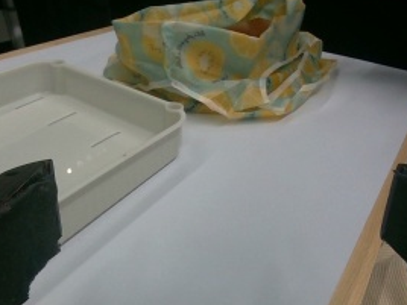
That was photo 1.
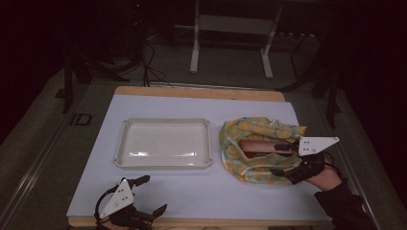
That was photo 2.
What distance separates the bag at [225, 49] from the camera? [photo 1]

34.8 cm

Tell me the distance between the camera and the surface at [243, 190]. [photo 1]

26.9 cm

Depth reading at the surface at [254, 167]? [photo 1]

29.5 cm

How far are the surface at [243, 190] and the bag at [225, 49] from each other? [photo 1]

16.0 cm

